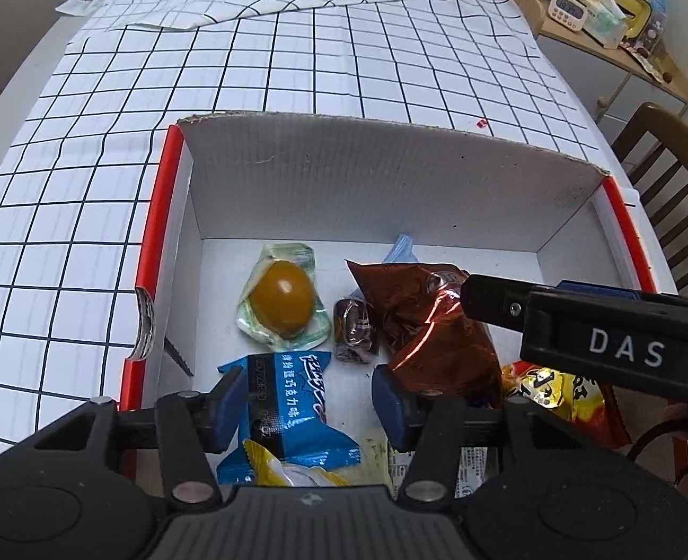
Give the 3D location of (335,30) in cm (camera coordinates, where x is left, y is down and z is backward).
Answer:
(0.4, -31.3, -43.0)

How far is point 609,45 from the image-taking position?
0.591 meters

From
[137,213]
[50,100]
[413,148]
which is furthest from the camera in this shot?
[50,100]

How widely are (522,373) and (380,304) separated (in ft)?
0.298

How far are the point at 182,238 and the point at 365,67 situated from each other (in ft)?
1.024

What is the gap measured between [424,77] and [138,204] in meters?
0.336

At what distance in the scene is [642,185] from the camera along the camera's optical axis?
700 millimetres

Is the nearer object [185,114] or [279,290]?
[279,290]

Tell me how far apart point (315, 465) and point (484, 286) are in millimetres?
111

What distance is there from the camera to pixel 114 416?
8.3cm

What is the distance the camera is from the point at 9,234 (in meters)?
0.237

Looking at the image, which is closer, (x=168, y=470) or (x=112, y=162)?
(x=168, y=470)

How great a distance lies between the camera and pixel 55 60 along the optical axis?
0.341 m

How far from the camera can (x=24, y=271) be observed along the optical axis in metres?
0.228

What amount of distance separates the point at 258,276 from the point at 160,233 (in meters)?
0.083

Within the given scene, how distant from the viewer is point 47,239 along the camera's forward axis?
243mm

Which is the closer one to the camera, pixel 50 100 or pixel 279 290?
pixel 279 290

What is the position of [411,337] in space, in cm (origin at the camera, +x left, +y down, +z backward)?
(-3.5, 2.9, -20.1)

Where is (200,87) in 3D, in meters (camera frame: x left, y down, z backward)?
(0.139, -0.191, -0.341)

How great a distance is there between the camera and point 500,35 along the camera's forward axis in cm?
50.4

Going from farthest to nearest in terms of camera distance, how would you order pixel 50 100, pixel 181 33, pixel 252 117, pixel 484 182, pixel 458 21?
pixel 458 21
pixel 181 33
pixel 50 100
pixel 484 182
pixel 252 117

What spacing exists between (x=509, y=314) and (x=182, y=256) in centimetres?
16.2

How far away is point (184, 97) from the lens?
0.332m
